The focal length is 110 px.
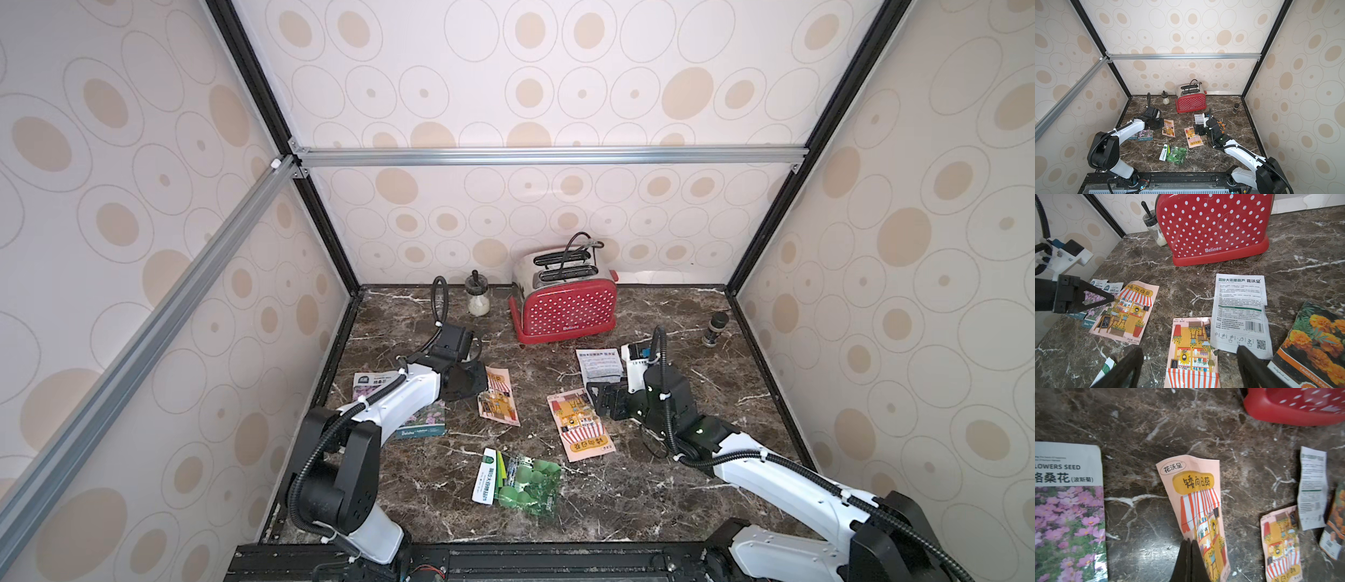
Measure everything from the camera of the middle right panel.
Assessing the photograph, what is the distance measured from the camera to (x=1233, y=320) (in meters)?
0.234

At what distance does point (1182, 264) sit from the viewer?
0.344 meters

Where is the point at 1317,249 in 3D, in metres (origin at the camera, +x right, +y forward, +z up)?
(0.303, 0.255, 0.089)

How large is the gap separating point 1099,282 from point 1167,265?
33.3 cm

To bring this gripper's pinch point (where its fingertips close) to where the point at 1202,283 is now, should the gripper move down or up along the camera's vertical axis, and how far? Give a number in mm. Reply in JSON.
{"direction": "up", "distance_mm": 70}

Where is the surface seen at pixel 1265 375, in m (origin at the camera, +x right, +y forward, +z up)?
(0.044, 0.062, -0.046)

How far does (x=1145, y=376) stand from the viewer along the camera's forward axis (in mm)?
240

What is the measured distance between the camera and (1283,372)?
0.171 meters

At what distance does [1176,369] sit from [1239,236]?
0.308 meters

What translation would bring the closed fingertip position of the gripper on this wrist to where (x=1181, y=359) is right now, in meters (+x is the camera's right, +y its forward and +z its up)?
(-0.018, 0.135, -0.087)

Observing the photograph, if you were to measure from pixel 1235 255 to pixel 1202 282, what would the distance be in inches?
4.38

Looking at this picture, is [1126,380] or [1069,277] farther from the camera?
[1069,277]

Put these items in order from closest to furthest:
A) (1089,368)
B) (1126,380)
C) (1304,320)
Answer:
(1126,380), (1304,320), (1089,368)

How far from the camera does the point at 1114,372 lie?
6.6cm

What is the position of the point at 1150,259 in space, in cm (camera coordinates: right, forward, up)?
(-16.1, 45.2, 11.9)

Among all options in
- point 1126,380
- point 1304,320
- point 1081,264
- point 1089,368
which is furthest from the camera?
point 1089,368

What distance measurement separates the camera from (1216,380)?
195mm

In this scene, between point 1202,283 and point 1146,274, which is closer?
point 1202,283

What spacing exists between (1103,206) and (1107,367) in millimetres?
732

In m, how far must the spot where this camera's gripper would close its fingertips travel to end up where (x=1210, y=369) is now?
0.148

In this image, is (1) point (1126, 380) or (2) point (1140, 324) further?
(2) point (1140, 324)

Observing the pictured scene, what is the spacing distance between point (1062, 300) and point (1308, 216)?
2.030ft

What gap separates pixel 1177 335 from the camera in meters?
0.259

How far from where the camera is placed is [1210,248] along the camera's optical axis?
28.9cm

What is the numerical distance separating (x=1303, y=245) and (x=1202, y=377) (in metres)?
0.375

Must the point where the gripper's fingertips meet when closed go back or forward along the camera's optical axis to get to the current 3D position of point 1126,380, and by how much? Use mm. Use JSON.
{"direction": "back", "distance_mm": 18}

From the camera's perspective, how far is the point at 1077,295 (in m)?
0.225
